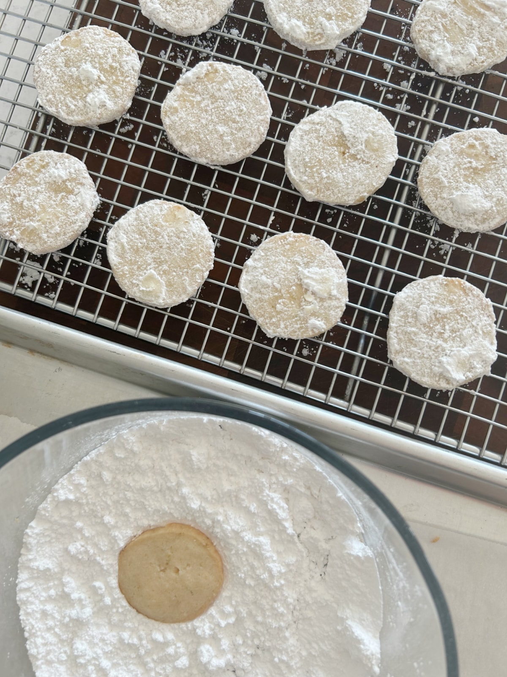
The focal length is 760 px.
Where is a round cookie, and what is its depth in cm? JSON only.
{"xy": [441, 332], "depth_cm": 34.1}
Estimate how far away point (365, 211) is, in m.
0.358
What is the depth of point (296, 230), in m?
0.357
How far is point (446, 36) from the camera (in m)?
0.352
